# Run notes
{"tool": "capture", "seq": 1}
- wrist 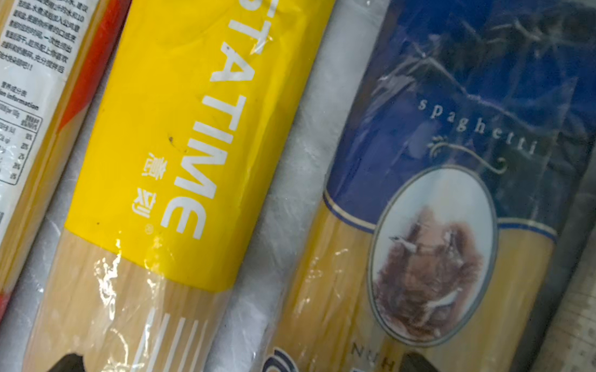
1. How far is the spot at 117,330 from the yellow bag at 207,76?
About 0.093 meters
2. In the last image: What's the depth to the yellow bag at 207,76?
About 0.134 meters
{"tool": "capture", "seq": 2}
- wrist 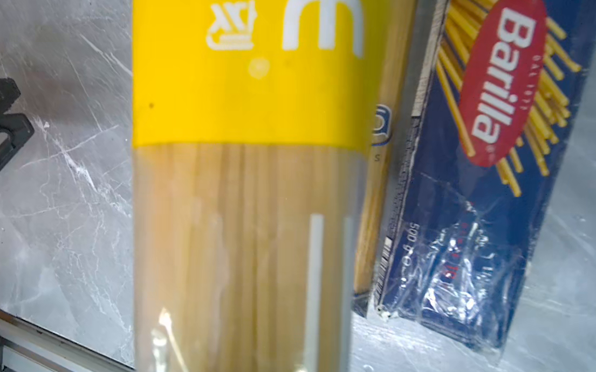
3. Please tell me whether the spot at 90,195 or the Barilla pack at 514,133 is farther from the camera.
The spot at 90,195
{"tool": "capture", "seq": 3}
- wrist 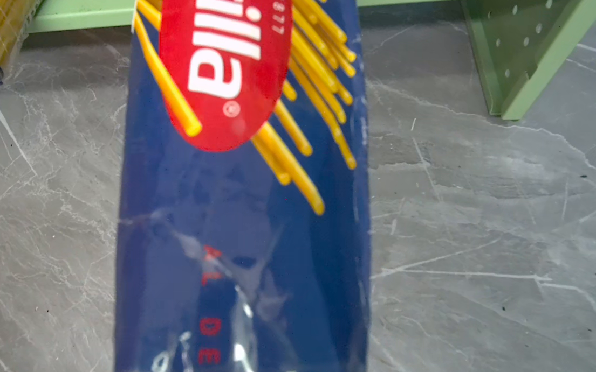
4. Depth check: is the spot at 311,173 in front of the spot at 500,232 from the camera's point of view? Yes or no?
Yes
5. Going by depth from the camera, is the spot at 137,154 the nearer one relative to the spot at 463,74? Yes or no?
Yes
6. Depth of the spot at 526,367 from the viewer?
About 0.235 meters
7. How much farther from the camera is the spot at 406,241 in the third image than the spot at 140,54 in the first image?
0.129 meters
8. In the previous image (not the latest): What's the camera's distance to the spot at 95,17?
About 0.302 meters
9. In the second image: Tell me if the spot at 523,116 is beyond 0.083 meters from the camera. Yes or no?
Yes
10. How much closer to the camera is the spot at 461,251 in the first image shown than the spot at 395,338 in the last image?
0.114 meters
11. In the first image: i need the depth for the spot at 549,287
About 0.153 meters
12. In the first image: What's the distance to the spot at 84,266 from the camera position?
About 0.131 meters
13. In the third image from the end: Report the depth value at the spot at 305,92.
About 0.162 meters
